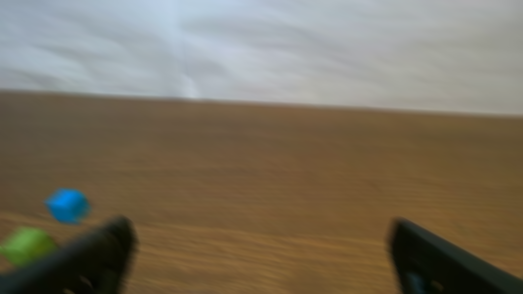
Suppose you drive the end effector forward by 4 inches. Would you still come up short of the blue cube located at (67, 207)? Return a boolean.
True
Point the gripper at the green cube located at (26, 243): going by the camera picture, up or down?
Down
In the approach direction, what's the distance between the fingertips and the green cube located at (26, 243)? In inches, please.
4 inches
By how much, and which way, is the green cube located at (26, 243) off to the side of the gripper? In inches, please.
Left 9 inches
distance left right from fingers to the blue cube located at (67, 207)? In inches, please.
Left 9 inches
